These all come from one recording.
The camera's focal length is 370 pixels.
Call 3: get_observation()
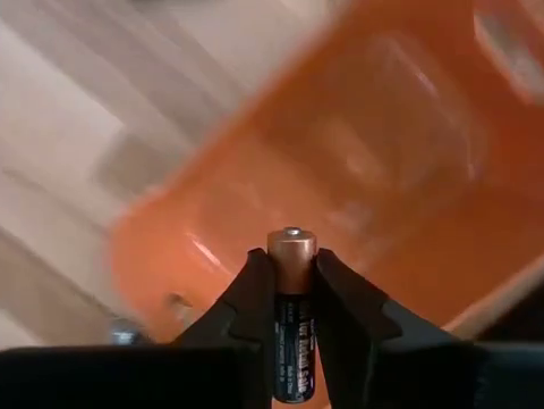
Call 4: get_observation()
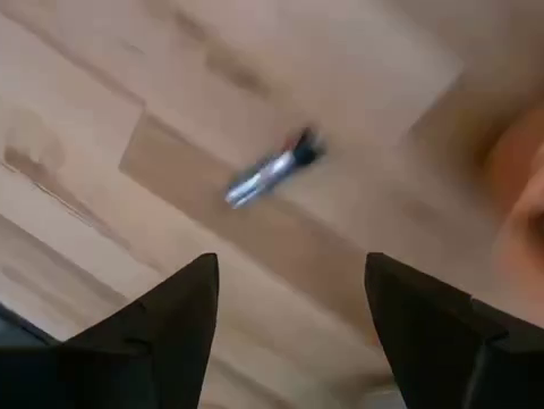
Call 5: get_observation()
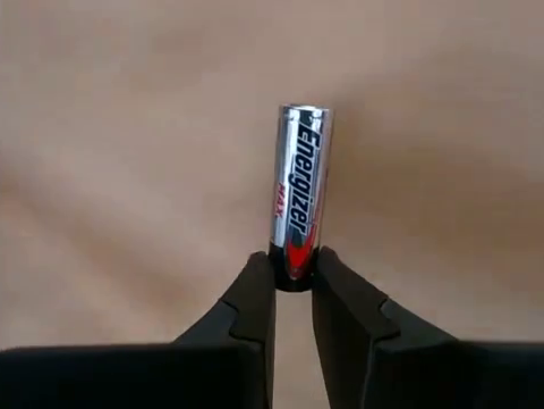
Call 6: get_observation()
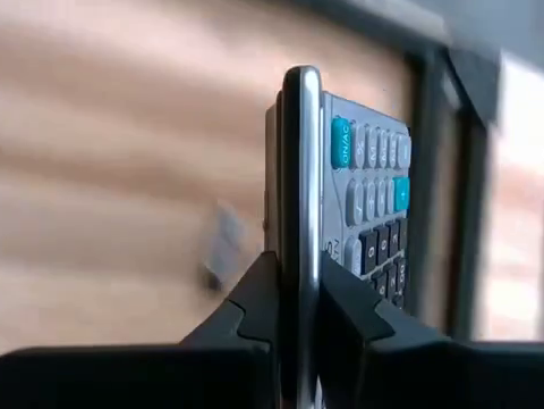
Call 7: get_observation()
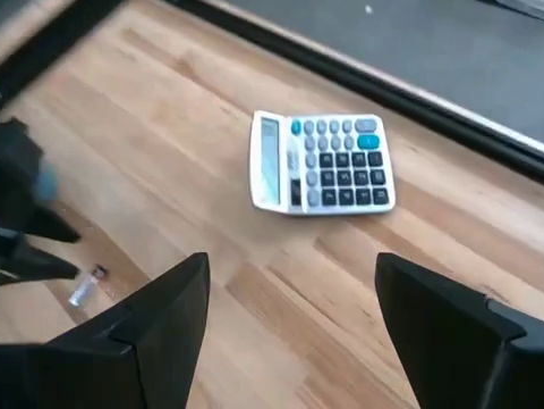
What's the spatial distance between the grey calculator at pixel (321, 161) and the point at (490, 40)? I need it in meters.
1.551 meters
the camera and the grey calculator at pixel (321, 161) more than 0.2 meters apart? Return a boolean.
true
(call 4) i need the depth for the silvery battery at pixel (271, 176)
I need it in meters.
0.174 meters
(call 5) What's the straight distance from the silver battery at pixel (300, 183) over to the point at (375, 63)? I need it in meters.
0.040 meters
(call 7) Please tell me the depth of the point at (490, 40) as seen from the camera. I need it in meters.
1.525 meters
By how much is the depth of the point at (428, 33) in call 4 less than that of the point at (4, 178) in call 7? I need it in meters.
0.124 meters
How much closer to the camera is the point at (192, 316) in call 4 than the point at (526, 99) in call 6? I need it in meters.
0.262 meters
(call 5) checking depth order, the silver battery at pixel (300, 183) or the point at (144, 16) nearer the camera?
the silver battery at pixel (300, 183)
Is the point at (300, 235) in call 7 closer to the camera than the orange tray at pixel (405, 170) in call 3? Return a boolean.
false
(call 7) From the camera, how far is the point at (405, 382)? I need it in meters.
0.314 meters
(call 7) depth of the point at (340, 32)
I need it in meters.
1.686 meters
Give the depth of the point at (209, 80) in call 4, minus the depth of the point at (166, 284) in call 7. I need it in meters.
0.078 meters
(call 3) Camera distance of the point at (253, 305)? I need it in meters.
0.071 meters
